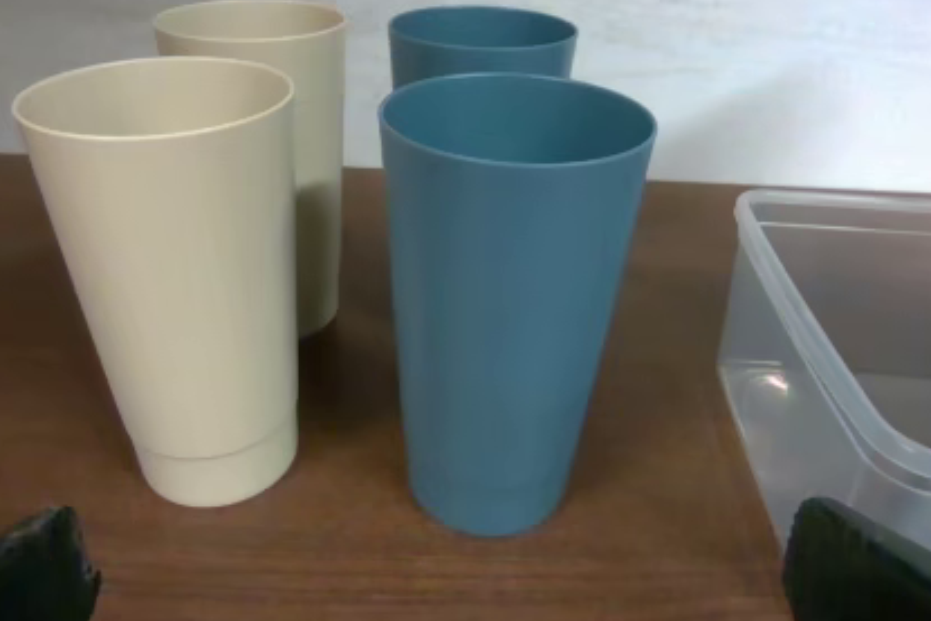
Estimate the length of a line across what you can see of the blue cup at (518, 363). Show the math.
Physical size ≈ 18.1 cm
Edges: (518, 75), (518, 532)
Apparent size = 532 - 75 = 457 px
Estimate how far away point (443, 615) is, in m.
0.267
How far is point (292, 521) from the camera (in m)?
0.301
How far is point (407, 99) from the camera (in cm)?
25.3
